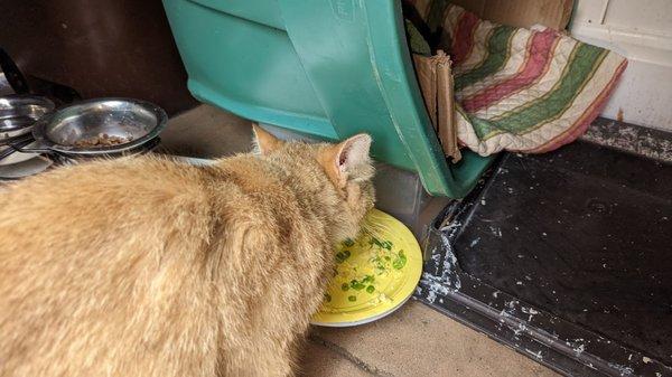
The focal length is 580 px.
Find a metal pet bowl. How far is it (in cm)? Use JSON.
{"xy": [100, 128], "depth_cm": 81.0}
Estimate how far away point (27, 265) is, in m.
0.419
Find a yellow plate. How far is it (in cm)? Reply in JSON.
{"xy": [372, 273], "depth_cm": 67.1}
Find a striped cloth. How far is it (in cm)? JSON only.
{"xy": [524, 84], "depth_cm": 90.3}
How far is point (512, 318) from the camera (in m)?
0.636
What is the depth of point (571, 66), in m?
0.887
